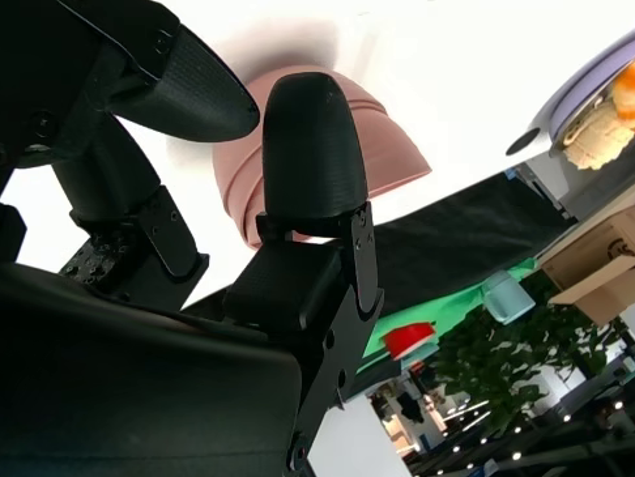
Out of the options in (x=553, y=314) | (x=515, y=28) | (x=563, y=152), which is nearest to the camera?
(x=515, y=28)

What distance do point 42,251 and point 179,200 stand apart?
99 millimetres

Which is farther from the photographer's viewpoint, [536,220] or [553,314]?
[553,314]

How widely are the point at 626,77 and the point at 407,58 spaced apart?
0.383 m

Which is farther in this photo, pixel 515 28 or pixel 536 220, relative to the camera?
pixel 536 220

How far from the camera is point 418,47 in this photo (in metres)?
0.389

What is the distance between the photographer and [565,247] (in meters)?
2.042

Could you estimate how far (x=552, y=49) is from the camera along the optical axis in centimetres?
52.7

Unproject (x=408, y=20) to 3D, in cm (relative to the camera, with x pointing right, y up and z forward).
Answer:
(6.2, 15.0, 35.0)

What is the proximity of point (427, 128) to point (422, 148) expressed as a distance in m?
0.040

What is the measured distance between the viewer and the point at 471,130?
1.961ft

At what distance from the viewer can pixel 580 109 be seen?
64.4 centimetres

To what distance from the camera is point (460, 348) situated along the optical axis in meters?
3.772

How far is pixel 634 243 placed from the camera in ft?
6.237

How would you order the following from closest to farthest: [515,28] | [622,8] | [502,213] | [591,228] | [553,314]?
1. [515,28]
2. [622,8]
3. [502,213]
4. [591,228]
5. [553,314]

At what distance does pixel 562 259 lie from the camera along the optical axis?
2.063 m

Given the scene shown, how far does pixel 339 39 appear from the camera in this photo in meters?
0.329

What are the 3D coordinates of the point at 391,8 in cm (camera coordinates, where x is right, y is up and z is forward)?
(4.8, 14.9, 33.0)

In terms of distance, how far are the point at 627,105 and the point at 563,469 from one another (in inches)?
191.15

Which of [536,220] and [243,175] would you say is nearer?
[243,175]

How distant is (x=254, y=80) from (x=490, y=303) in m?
0.811

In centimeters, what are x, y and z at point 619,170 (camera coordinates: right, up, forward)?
(101.7, 22.9, 171.7)

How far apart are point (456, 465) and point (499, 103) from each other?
5096 mm
